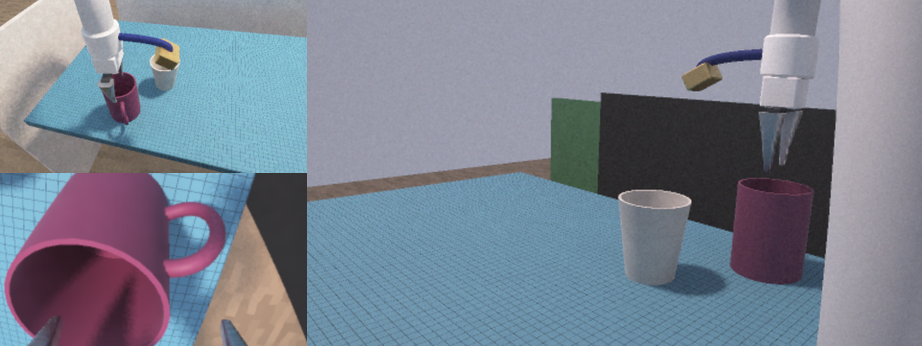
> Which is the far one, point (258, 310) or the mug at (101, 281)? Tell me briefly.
Looks like point (258, 310).
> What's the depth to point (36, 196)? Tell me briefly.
Looks like 25 cm.
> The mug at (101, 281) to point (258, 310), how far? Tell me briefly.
It comes to 139 cm.
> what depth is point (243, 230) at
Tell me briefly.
Looks like 124 cm.
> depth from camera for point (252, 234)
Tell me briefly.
125 cm from the camera.
